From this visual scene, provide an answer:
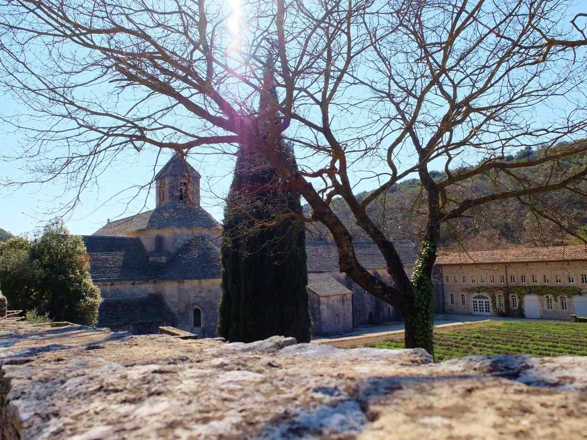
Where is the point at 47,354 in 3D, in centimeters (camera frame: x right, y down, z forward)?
(-169, 93, 318)

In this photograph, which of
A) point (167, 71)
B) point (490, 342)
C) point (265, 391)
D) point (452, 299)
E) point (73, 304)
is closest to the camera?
point (265, 391)

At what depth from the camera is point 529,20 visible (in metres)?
6.04

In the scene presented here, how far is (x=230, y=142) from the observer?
722cm

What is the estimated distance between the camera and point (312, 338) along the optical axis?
90.4 feet

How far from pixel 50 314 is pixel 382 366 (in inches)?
703

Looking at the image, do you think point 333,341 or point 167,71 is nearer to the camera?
point 167,71

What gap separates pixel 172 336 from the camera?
433 centimetres

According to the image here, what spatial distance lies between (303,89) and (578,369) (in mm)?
5769

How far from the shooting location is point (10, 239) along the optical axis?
798 inches

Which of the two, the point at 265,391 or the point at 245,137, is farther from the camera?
the point at 245,137

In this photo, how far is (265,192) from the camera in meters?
13.2

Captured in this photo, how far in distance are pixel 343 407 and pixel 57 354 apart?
2.44 meters

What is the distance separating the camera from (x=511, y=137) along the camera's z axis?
7.20m

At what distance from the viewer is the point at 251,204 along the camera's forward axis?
8625 millimetres

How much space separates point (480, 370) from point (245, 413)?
990mm

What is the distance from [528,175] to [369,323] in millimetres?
27526

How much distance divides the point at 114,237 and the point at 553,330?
2594 centimetres

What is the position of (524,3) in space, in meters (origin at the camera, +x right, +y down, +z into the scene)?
(3.16, -2.96, 6.30)

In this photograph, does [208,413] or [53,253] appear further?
[53,253]

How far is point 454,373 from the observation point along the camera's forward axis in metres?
1.90

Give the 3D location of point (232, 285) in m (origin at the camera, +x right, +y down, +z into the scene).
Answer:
(-2.42, 2.60, 18.28)

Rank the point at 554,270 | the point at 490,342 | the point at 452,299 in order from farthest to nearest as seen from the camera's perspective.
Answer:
1. the point at 452,299
2. the point at 554,270
3. the point at 490,342
